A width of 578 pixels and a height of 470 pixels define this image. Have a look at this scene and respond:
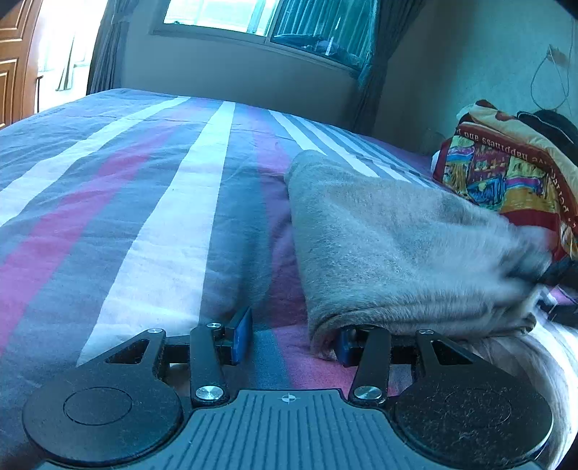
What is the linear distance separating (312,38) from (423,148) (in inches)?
47.16

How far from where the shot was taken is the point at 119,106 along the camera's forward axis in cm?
55.3

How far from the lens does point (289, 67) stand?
1.569 m

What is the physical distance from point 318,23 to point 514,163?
6.032 ft

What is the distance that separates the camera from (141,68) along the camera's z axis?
125.6 cm

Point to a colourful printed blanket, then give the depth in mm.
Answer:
(505,173), 641 mm

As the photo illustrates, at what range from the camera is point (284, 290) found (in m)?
0.175

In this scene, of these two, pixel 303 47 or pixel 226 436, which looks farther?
pixel 303 47

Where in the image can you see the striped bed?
[145,202]

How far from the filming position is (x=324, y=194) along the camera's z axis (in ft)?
0.694

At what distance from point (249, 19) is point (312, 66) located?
0.610 meters

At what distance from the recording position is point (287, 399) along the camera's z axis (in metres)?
0.061

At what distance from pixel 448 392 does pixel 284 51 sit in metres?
2.021

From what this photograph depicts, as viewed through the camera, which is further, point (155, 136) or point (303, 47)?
point (303, 47)

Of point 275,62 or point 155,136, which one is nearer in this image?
point 155,136

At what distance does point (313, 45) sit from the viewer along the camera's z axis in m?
1.652

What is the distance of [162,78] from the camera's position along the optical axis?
135.1 centimetres

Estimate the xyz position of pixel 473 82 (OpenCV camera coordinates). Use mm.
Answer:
(1201, -1110, 1224)

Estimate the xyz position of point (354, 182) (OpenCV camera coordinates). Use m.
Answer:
(0.056, -0.060, 0.230)
